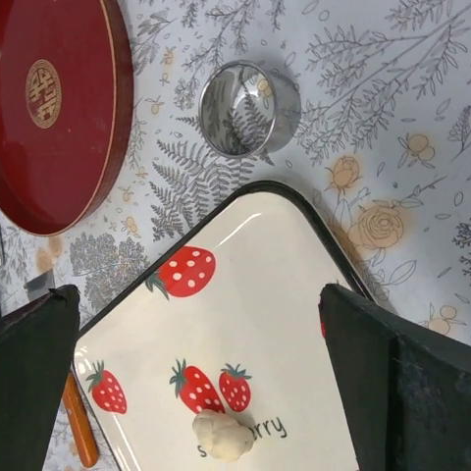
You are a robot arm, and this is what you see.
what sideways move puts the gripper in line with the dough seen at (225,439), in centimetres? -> right by 2 centimetres
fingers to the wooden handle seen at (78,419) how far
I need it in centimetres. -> approx. 44 centimetres
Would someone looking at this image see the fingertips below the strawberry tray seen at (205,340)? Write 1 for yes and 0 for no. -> 0
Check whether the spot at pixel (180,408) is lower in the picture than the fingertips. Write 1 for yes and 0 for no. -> 1
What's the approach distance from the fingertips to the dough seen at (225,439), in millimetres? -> approx. 11 millimetres
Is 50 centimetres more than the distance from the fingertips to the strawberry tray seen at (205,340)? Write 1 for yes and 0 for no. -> 1
